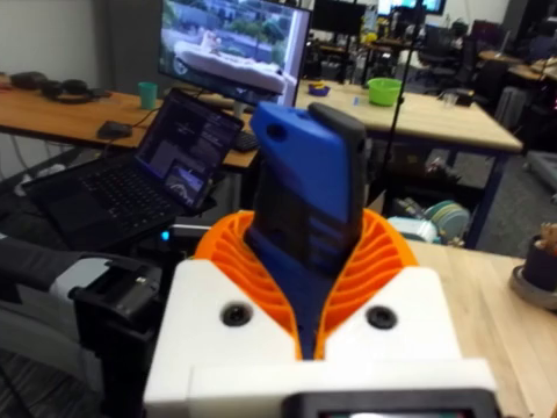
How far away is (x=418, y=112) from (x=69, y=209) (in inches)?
76.11

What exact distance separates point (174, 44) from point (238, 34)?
291 mm

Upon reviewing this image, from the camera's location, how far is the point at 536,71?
174.47 inches

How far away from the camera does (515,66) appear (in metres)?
4.696

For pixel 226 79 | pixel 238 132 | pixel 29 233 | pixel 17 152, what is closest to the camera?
pixel 238 132

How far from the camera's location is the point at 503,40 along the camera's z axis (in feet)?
18.886

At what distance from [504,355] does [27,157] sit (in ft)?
9.582

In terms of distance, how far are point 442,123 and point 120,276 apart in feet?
6.813

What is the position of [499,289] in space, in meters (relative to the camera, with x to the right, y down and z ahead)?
(0.395, 0.144, 0.745)

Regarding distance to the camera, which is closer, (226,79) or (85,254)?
(85,254)

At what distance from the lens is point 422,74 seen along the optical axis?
6.149 m

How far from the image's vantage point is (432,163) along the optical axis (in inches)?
99.27

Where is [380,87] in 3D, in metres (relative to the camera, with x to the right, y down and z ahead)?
(0.572, -0.684, 2.361)

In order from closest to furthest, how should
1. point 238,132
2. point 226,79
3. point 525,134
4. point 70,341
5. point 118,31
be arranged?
point 70,341, point 238,132, point 226,79, point 118,31, point 525,134

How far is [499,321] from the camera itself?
67.1 cm

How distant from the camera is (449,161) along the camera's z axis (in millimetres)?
2706

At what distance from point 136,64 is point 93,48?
325mm

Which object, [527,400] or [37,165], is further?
[37,165]

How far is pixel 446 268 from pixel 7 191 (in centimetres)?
264.0

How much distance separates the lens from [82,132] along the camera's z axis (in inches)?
59.98

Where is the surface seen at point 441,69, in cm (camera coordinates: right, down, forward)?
(235.2, -202.1, 600.9)

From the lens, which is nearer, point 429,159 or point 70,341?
point 70,341

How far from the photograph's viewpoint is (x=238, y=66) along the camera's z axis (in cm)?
147.2
